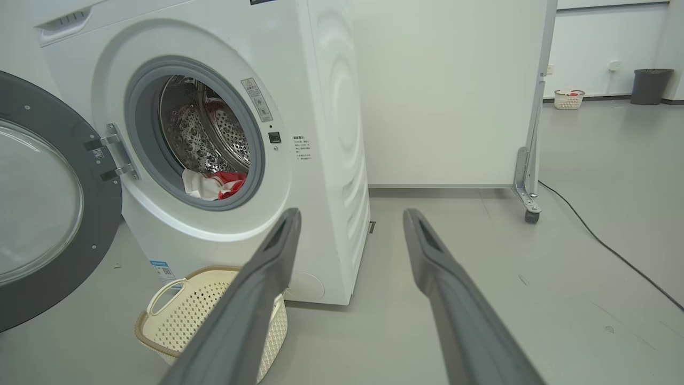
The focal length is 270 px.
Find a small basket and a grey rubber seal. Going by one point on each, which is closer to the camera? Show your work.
Small basket: at (566, 100), depth ≈ 244.3 cm
Grey rubber seal: at (160, 68), depth ≈ 49.0 cm
Compare the depths: 49.0 < 244.3
Closer to the camera: grey rubber seal
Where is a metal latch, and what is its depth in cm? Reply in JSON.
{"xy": [110, 142], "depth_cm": 57.6}
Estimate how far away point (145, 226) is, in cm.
69.1
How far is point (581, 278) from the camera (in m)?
0.713
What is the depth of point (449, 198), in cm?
119.1
